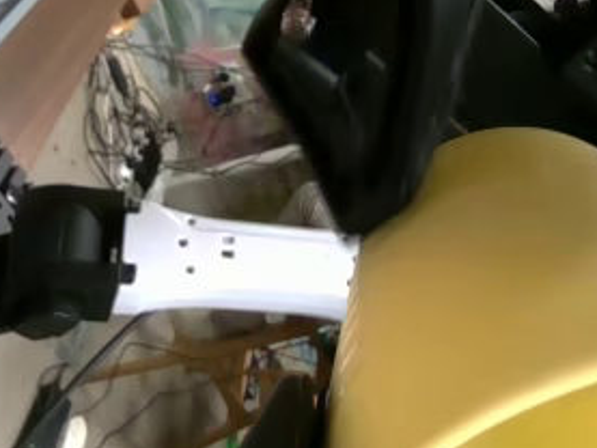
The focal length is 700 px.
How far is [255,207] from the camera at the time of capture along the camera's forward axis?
2.841 metres

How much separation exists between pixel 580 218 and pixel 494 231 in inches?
0.42

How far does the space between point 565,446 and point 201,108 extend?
2784 millimetres

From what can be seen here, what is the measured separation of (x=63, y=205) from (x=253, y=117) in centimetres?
242.3

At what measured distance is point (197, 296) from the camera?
44.7 cm

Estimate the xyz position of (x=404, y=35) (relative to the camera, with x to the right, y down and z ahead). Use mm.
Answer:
(19, -33, 120)

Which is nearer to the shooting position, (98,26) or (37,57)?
(37,57)

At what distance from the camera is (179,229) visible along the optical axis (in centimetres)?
44.9

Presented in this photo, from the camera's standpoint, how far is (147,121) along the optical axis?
9.149 ft

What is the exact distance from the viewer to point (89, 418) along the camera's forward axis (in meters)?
2.117

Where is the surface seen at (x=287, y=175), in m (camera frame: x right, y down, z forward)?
(-0.038, -0.190, 2.690)

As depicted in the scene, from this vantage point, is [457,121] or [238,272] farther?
[238,272]

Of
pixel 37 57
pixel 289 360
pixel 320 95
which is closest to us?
pixel 320 95

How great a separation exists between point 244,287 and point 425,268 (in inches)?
14.56

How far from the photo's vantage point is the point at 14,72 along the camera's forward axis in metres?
0.641

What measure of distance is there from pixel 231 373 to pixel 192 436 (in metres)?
0.398

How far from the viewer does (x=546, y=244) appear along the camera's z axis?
0.078m

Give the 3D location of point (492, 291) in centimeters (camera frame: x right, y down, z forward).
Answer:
(2.1, 0.7, 7.5)

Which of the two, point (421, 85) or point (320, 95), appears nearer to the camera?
point (421, 85)

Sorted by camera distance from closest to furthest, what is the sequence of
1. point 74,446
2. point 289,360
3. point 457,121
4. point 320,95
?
point 320,95 < point 457,121 < point 74,446 < point 289,360

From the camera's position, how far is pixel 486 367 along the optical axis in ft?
0.212

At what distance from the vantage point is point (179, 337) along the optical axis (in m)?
2.191

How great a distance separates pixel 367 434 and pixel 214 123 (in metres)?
2.842
